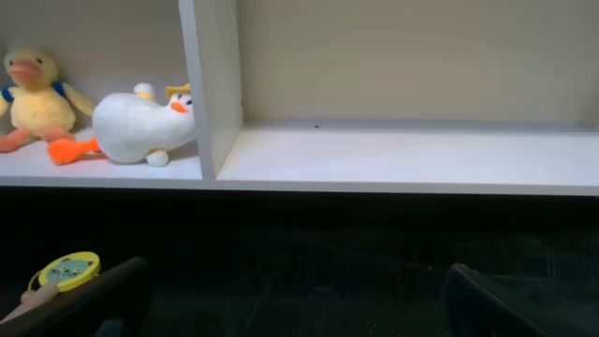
After rotating the image a quarter turn to the right, would the yellow duck plush at (42, 113) sit below or above the white duck plush at (142, 129)? Return JSON.

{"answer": "above"}

If someone wants to set a spoon beside the white duck plush at (142, 129) on the side opposite the gripper, which side, left or right, in the camera's view should they use? Return JSON.

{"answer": "left"}

